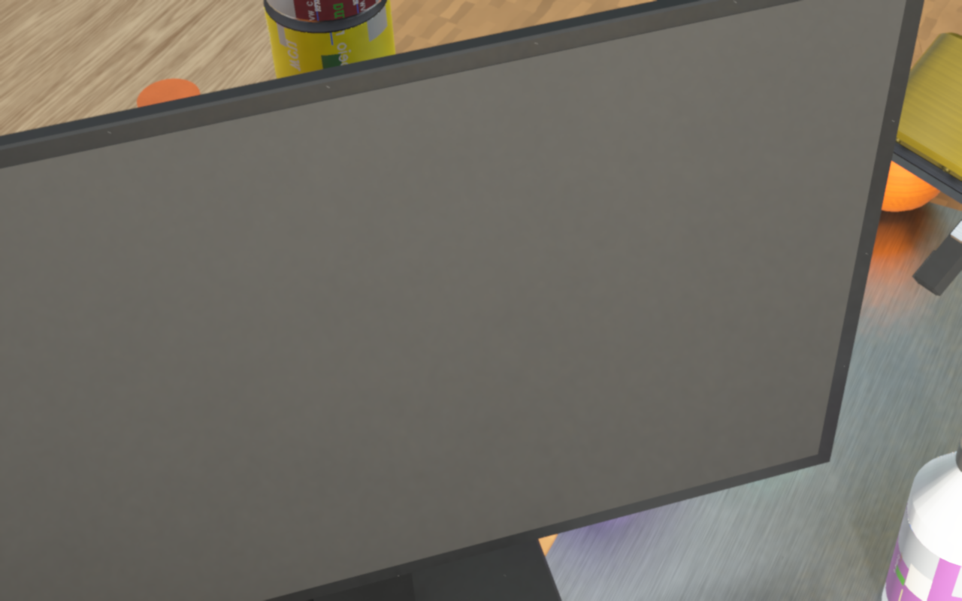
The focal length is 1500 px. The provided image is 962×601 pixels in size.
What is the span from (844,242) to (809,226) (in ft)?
0.084

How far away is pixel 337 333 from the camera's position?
25.94 inches

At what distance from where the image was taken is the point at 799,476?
0.926 meters

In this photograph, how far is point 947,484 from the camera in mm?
766

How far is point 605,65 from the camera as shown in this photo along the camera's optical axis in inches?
23.46

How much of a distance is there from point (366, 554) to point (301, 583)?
37 millimetres

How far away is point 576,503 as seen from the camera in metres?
0.802

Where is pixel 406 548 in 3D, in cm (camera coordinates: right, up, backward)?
(-3.9, -13.0, -78.7)

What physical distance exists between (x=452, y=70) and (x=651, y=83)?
0.086 m

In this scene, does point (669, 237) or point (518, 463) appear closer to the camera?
point (669, 237)

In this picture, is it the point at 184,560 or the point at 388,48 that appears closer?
the point at 184,560

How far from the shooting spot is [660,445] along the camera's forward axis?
78.6 centimetres

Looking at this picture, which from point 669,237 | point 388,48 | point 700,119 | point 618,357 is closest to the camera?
point 700,119

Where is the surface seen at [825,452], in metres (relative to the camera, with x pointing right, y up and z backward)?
(0.192, -0.085, -0.836)

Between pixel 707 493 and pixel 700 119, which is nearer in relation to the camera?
pixel 700 119

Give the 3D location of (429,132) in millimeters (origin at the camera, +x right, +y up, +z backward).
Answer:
(-20, 66, -594)

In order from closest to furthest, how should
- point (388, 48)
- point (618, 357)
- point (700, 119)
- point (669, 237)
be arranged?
point (700, 119), point (669, 237), point (618, 357), point (388, 48)

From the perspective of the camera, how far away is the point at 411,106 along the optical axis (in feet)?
1.911

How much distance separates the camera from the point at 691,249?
686 millimetres

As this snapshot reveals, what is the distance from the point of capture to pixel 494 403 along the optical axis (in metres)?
0.723

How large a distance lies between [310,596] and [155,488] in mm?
133

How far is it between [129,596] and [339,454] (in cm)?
13.4

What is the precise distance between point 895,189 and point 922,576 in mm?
337
